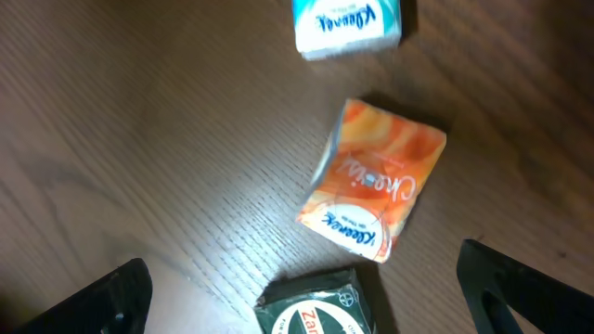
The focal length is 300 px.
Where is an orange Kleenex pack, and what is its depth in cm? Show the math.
Location: (376, 181)
Opposite edges: (338, 245), (398, 116)
Size in pixels = sqrt((398 - 338)^2 + (245 - 116)^2) = 142 px
Physical size: about 7.2 cm
Depth = focal length * physical size / size in pixels = 300 * 7.2 / 142 = 15.2 cm
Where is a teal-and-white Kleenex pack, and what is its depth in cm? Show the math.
Location: (348, 27)
Opposite edges: (295, 29), (401, 29)
Size in pixels = 401 - 295 = 106 px
Physical size: about 5.2 cm
Depth = focal length * physical size / size in pixels = 300 * 5.2 / 106 = 14.7 cm
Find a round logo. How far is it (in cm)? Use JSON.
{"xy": [320, 304], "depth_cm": 16.7}
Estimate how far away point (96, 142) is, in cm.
22.8
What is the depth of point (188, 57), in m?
0.202
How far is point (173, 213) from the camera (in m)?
0.216
